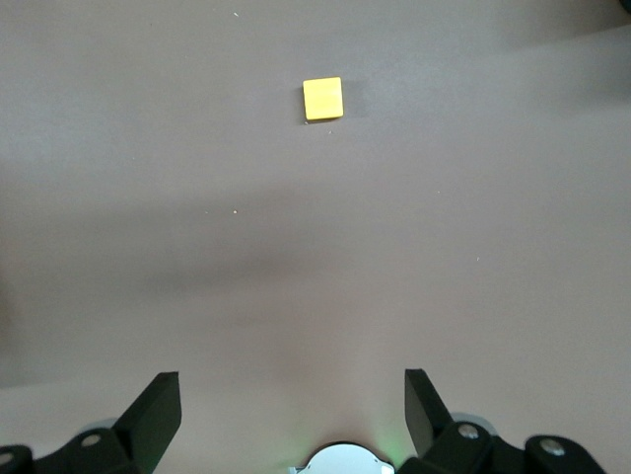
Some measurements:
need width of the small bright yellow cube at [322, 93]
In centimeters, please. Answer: 4.8 centimeters
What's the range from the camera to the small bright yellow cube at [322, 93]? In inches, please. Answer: 19.9 inches
